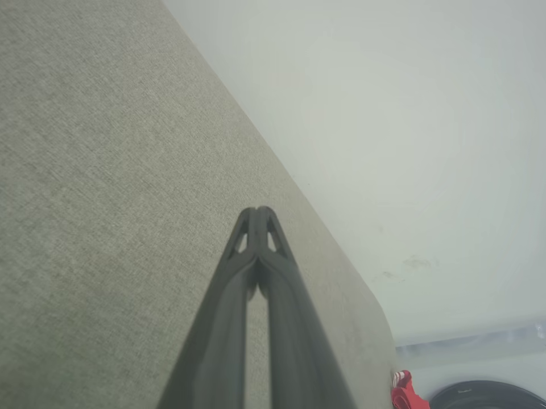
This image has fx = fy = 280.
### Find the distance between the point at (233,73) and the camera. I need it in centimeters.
~56.2 cm

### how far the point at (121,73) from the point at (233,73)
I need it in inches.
~15.1 in

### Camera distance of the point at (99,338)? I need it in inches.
~5.5 in

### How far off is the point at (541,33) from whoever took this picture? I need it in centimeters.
~46.4 cm

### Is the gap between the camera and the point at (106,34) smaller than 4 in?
nope

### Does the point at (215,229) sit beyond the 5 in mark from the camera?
yep

